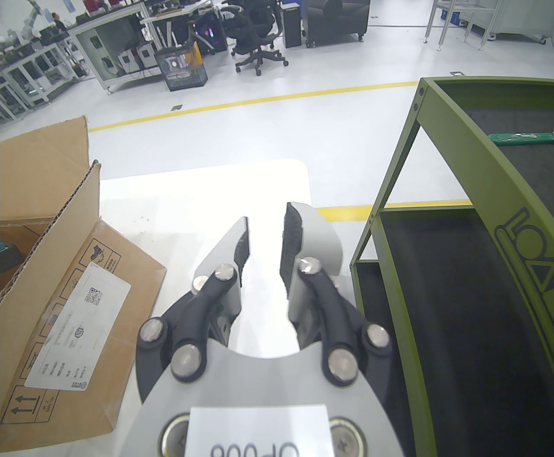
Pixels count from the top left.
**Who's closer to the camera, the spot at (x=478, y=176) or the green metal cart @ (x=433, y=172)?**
The spot at (x=478, y=176)

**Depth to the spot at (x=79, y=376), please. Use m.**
Around 0.22 metres

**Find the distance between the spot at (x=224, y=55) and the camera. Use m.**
Around 3.19 metres

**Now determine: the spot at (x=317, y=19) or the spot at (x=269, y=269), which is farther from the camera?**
The spot at (x=317, y=19)

